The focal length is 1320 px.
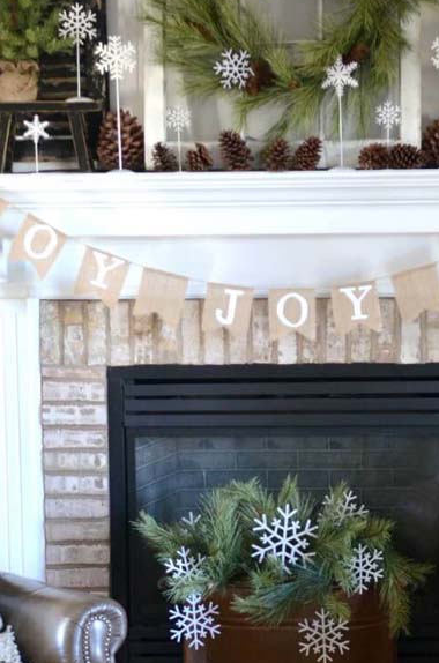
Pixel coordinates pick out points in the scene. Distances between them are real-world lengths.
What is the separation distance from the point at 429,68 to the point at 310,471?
113 centimetres

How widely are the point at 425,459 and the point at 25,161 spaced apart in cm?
135

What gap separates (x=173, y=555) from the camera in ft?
11.0

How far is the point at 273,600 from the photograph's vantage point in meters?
3.18

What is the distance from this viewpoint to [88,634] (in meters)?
2.72

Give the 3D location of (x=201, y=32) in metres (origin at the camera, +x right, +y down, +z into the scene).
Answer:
(-0.04, -0.77, 3.44)

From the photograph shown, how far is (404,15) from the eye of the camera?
3426mm

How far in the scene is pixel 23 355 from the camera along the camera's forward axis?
11.9 ft

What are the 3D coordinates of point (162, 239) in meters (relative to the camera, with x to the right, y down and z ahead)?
(-0.15, -0.24, 3.52)

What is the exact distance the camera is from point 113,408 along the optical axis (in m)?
3.64

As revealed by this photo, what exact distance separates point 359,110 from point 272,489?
41.6 inches

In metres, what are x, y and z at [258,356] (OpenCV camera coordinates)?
(0.11, 0.07, 3.59)

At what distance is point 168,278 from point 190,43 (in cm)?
62

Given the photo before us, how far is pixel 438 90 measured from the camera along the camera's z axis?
3467 millimetres

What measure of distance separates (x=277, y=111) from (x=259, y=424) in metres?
0.84

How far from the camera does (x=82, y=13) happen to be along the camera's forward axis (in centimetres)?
349

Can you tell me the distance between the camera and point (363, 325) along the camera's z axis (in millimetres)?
3362

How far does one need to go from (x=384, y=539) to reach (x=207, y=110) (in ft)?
3.99
